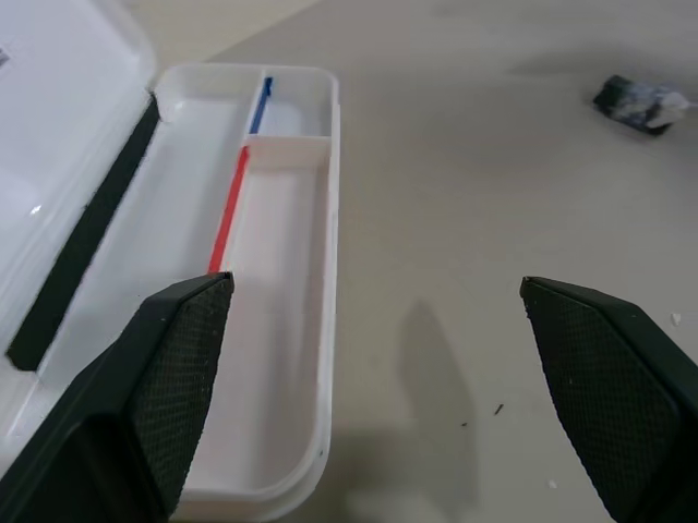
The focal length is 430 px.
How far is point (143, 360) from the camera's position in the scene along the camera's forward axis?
0.062 meters

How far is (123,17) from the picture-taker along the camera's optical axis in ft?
0.752

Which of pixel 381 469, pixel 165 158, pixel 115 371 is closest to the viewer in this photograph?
pixel 115 371

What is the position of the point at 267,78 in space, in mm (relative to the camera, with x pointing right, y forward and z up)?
(-38, 202, 87)

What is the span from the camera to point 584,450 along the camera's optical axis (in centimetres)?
7.6

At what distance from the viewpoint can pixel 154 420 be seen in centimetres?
6.3

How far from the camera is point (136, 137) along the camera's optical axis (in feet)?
0.570

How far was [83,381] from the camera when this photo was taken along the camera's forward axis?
2.39 inches

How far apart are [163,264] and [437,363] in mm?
96

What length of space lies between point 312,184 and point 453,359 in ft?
0.291

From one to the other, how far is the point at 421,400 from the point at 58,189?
13.4 centimetres

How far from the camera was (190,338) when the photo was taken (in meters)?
0.076

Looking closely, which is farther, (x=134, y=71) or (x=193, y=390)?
(x=134, y=71)

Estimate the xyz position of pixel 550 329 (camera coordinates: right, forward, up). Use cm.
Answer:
(4.3, 9.1, -1.4)

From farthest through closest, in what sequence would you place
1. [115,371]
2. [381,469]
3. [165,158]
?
[165,158], [381,469], [115,371]

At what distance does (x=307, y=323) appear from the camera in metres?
0.134

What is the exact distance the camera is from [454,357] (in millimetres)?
126

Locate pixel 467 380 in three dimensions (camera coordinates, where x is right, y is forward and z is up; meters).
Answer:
(0.034, 0.122, -0.034)

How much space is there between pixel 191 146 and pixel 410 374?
0.447ft

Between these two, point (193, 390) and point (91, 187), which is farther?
point (91, 187)

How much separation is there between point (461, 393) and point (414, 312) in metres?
0.028

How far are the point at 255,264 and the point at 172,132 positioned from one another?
8.8 cm

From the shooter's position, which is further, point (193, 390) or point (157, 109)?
point (157, 109)
